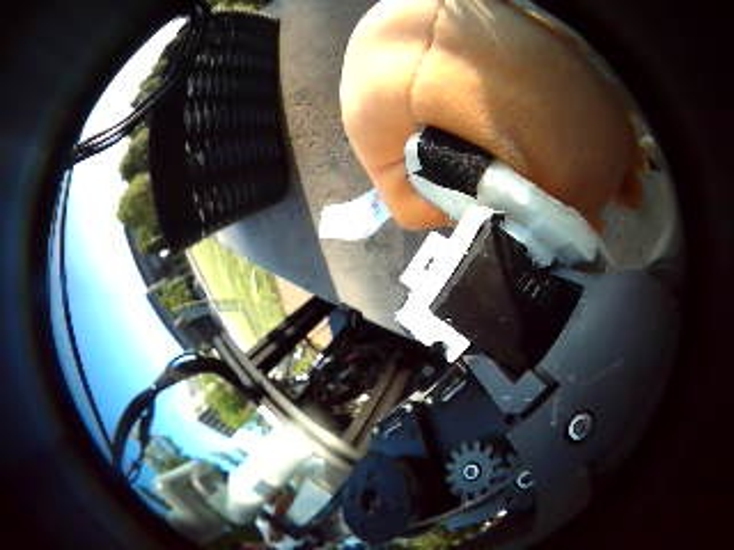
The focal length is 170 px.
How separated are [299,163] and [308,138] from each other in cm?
3.1

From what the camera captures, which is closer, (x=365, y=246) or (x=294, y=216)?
(x=365, y=246)

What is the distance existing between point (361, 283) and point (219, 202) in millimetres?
175

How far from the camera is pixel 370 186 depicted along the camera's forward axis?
0.471ft

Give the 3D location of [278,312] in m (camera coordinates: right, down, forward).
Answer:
(-1.142, 0.559, 2.109)

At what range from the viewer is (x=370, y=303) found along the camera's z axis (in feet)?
0.756

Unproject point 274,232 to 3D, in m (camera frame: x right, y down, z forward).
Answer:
(-0.153, -0.063, 0.267)

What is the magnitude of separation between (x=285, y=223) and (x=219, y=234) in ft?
1.490

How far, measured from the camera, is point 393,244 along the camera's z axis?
0.534 ft

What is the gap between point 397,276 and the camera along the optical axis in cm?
18.1

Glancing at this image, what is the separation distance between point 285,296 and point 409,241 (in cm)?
182.5

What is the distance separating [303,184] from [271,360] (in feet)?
1.078

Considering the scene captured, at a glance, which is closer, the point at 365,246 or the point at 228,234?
the point at 365,246

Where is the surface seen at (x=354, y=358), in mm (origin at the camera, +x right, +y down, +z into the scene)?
(-29, 226, 415)

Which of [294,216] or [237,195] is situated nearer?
[237,195]

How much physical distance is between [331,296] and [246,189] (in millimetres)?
193

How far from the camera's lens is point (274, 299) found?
1949mm

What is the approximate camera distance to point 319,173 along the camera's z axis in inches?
6.34

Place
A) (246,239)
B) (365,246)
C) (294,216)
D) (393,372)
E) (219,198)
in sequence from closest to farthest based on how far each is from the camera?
1. (219,198)
2. (365,246)
3. (294,216)
4. (393,372)
5. (246,239)

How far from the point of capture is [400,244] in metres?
0.159

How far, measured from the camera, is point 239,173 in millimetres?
124

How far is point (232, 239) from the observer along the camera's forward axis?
40.6cm

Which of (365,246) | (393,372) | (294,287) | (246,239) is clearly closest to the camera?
(365,246)
